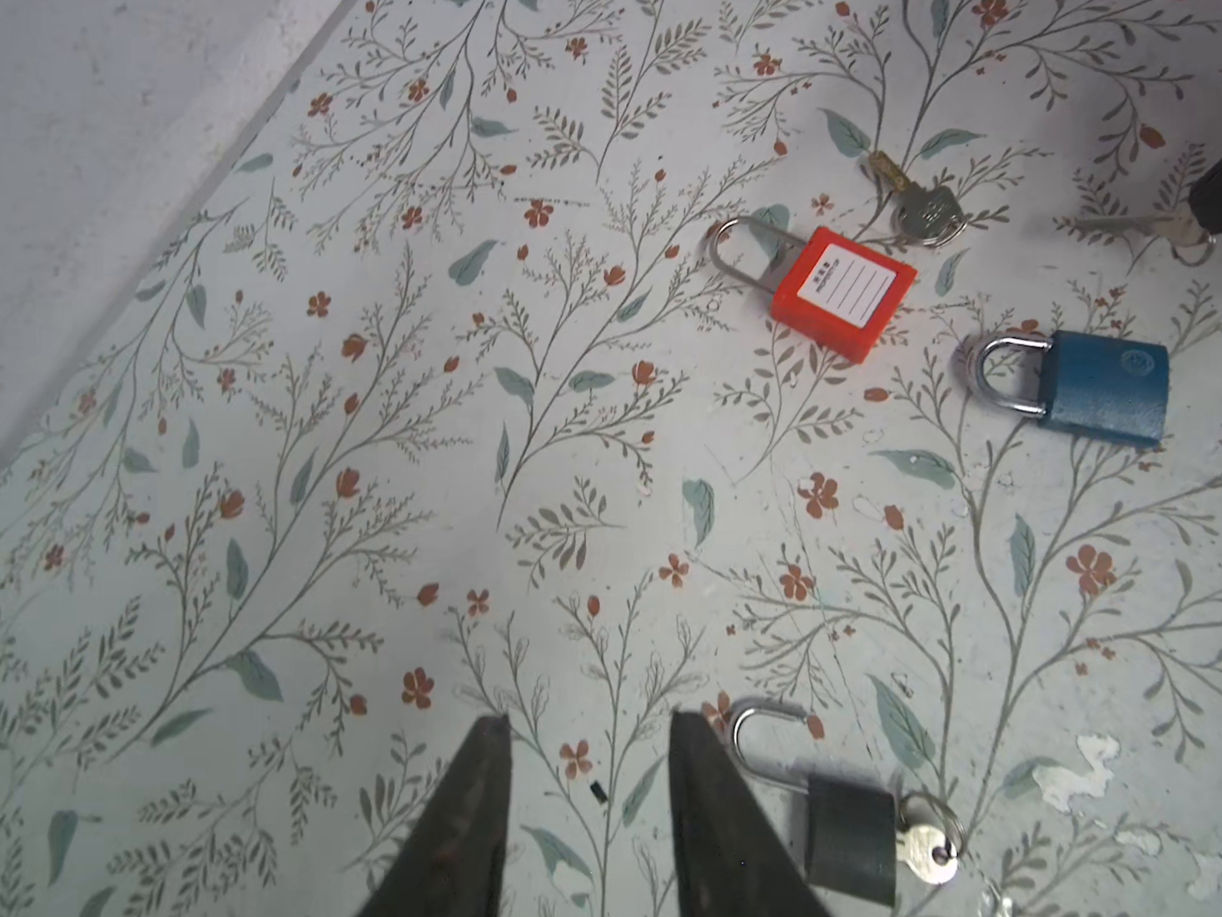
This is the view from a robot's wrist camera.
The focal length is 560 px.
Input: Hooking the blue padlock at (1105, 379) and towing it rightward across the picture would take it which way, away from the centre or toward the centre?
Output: away from the centre
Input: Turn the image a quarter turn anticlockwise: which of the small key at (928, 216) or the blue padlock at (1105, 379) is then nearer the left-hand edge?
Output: the small key
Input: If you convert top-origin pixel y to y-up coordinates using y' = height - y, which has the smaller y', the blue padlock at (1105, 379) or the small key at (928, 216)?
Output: the blue padlock
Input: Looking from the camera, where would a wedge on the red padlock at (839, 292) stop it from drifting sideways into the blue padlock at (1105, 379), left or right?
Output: right
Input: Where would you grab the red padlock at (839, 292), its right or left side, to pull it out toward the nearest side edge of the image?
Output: right
